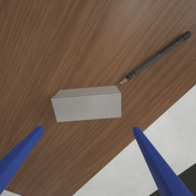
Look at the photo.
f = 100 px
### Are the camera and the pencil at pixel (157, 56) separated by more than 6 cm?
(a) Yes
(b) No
(a)

